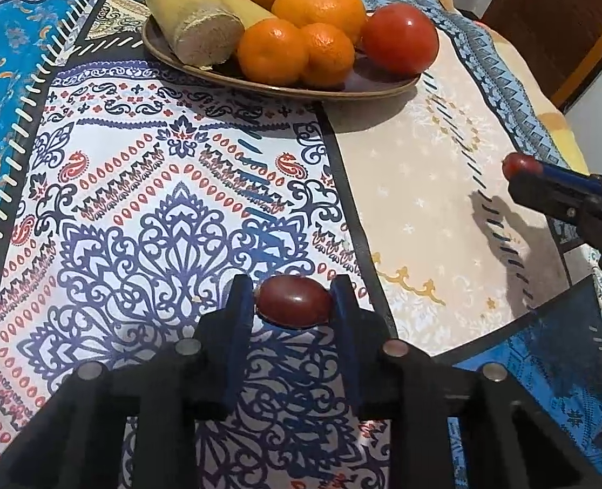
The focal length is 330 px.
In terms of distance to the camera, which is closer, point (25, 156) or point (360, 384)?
point (360, 384)

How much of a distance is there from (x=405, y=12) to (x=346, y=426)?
0.220 m

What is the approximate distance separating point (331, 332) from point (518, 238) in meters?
0.147

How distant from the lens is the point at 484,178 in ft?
0.663

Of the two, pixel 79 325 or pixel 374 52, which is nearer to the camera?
pixel 79 325

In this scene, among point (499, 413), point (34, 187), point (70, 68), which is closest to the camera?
point (499, 413)

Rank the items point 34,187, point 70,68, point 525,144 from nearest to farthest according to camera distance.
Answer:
point 34,187 → point 70,68 → point 525,144

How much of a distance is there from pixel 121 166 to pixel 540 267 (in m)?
0.258

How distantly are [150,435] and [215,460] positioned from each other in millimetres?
62

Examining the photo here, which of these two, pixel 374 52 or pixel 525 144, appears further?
pixel 525 144

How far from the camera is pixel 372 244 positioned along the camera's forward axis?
155mm

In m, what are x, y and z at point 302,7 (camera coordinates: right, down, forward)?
(0.001, -0.141, 0.162)

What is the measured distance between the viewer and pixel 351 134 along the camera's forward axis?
0.181m

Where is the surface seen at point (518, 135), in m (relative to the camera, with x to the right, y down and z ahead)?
(0.192, -0.089, 0.234)

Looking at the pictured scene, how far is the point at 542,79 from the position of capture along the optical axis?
1.395m

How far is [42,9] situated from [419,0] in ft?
1.480

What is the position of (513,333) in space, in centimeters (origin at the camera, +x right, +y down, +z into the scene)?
(11.5, 5.3, 15.1)

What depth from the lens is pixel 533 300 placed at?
0.168 meters

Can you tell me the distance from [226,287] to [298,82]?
0.369ft

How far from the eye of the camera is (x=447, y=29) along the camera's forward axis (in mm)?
278

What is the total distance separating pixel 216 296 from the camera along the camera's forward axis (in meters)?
0.129

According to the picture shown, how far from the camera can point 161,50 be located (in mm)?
148

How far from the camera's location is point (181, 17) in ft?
0.402
